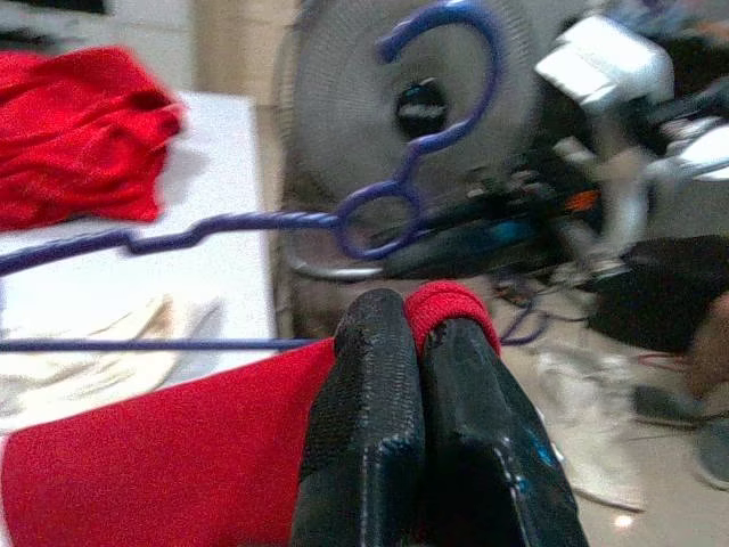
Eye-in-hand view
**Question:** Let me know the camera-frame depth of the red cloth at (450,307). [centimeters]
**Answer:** 8.0 centimeters.

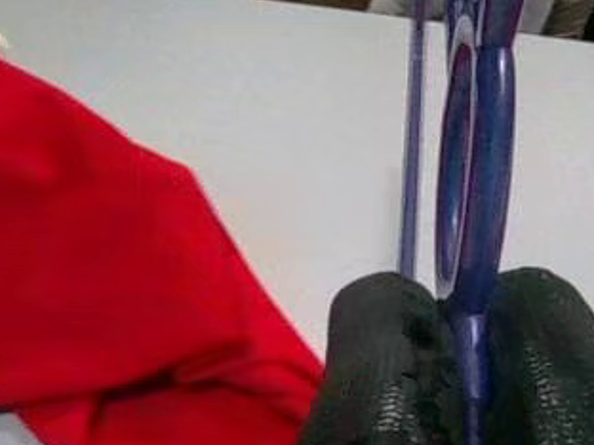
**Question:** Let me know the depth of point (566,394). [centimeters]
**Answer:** 6.7 centimeters.

